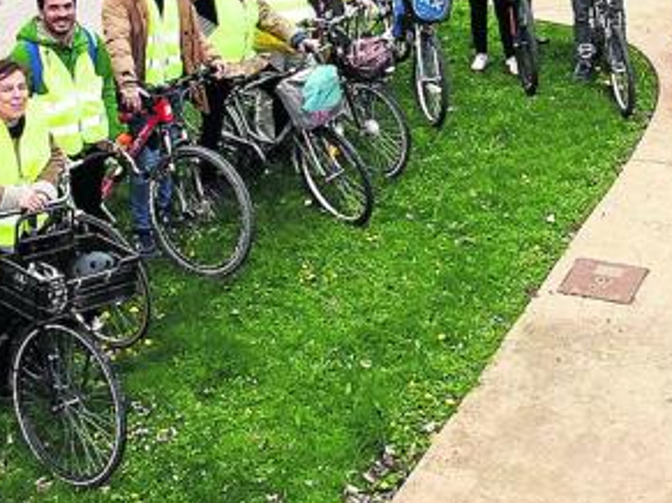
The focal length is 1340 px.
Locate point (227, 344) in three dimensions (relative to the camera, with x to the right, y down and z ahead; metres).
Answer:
(-0.58, 0.50, 7.30)

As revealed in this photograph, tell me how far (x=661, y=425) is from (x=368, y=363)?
5.17 ft

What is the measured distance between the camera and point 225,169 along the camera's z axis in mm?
7725

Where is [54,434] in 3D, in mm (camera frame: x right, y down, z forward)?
(-1327, 864, 6473)

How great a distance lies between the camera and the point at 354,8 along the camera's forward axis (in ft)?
29.1

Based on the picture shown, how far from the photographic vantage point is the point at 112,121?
7.29 meters

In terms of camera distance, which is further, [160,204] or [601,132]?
[601,132]

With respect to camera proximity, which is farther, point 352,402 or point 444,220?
point 444,220

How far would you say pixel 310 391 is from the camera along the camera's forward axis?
6895 millimetres

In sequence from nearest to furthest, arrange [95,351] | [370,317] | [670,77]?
[95,351], [370,317], [670,77]

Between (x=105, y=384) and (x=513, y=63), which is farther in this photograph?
(x=513, y=63)

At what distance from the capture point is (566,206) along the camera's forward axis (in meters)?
8.61

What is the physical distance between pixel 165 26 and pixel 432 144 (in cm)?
258

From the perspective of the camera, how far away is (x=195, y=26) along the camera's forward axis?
782 centimetres

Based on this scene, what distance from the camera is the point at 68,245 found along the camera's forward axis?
247 inches

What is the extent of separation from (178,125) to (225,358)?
5.20ft

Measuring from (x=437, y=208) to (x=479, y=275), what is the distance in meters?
0.93

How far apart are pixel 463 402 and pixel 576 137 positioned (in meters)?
3.48

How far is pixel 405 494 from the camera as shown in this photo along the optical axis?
603 centimetres

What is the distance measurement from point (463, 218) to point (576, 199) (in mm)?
798

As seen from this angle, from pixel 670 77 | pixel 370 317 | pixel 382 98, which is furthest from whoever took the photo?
pixel 670 77

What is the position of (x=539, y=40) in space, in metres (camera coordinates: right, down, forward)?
(1.77, -1.84, 11.47)

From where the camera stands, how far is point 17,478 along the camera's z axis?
6.31 meters
